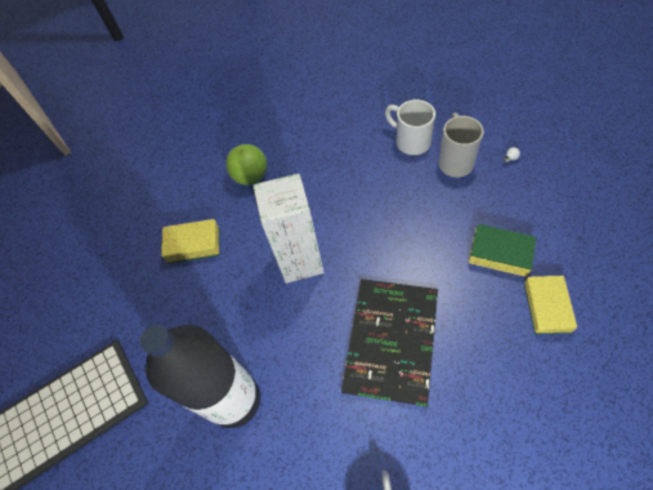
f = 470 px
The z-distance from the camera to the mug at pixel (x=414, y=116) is 99 cm.
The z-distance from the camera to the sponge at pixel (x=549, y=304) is 76 cm.
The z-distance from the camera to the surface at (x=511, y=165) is 94 cm.
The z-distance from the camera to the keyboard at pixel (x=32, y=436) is 75 cm.
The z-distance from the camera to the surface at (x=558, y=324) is 74 cm.
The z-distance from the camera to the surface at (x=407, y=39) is 117 cm.
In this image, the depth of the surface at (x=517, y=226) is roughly 87 cm.
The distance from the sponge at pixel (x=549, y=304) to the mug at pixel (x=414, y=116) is 47 cm.
